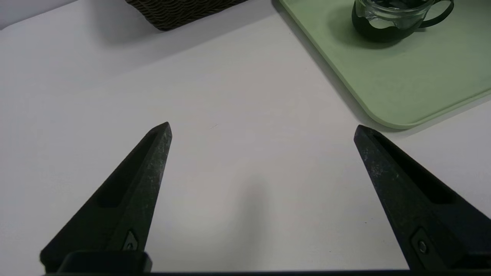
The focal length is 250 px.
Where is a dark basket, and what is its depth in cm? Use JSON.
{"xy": [169, 13], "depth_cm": 32.2}
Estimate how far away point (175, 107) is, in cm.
28.7
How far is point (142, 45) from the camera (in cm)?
34.2
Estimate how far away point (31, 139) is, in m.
0.29
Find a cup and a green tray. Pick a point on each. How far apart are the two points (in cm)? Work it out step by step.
Cup: pixel (388, 19), depth ~ 24.8 cm
Green tray: pixel (415, 78), depth ~ 25.8 cm
Gap in the image plane ~ 6.6 cm
Depth gap = 25.8 - 24.8 = 1.0 cm
Straight-line distance = sqrt(gap in the image plane**2 + depth gap**2) = sqrt(6.6**2 + 1.0**2) = 6.7 cm
